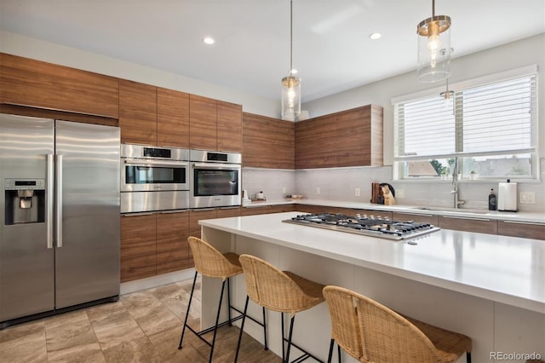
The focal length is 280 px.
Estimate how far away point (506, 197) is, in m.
2.785
